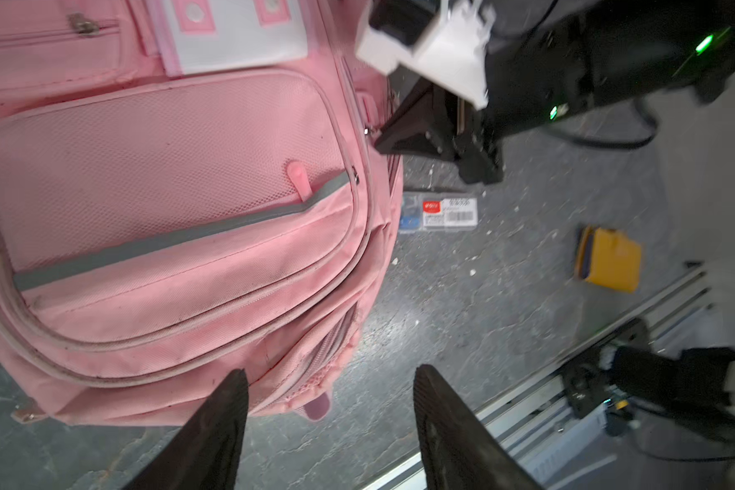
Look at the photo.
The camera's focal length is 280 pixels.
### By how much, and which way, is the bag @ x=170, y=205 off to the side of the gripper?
Left: 0.11 m

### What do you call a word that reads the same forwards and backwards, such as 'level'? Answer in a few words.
It's a palindrome

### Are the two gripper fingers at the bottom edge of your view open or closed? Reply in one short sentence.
My gripper is open.

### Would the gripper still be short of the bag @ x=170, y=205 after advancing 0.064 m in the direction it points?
Yes

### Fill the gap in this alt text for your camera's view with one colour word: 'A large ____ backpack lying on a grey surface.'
Pink

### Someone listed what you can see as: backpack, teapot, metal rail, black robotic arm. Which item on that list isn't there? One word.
Teapot

